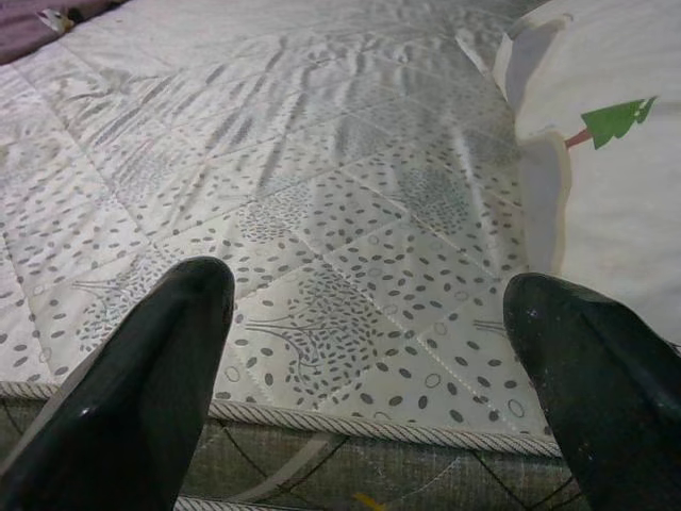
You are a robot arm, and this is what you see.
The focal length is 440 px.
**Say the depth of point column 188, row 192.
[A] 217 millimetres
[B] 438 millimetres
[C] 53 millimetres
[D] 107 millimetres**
B

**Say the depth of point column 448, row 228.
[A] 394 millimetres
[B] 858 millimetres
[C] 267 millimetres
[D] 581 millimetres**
A

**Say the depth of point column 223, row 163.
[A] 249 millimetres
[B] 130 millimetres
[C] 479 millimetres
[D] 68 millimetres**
C

